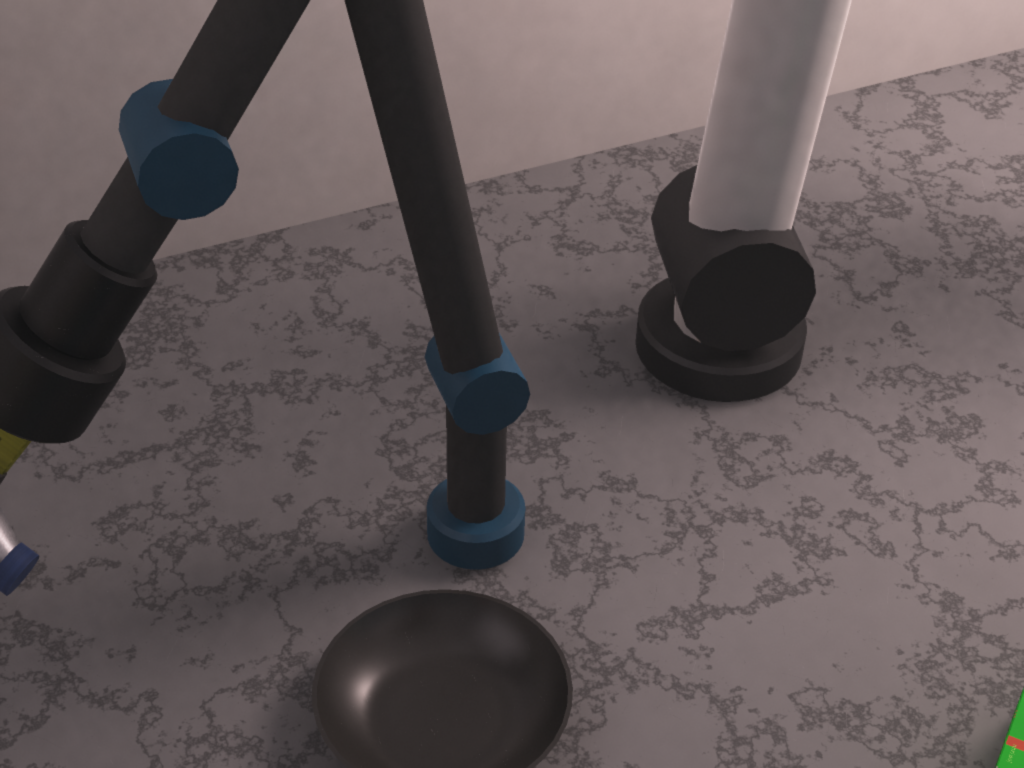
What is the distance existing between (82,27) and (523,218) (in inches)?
16.46

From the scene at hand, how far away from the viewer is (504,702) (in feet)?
3.335

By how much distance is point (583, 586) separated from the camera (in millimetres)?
1097

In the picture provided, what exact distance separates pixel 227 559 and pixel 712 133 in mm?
458

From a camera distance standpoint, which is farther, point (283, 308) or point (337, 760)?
point (283, 308)

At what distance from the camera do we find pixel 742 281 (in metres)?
1.175

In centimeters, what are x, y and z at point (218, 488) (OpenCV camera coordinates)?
(-21.5, 7.6, 116.2)

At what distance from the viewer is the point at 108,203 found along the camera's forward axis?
845mm

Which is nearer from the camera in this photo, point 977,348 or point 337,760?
point 337,760

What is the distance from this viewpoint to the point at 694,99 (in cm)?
151.9

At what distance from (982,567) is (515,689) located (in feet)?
1.144

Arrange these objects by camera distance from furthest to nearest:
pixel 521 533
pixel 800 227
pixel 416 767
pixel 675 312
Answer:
pixel 800 227
pixel 675 312
pixel 521 533
pixel 416 767

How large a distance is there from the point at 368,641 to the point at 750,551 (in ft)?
0.925

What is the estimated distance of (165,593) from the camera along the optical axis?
1.085 m

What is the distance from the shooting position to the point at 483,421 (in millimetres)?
1018

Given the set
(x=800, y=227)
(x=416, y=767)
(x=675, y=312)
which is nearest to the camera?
(x=416, y=767)

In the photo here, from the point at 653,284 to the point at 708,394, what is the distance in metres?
0.155

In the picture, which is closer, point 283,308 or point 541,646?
point 541,646

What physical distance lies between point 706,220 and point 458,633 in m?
0.361

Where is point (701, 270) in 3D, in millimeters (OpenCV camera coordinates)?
(139, -83, 1162)

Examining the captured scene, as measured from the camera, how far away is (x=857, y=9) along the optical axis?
1538 mm

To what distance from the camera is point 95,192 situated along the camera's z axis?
1.302m

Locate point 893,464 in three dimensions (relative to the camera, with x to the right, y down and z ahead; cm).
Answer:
(28.7, 6.0, 119.4)
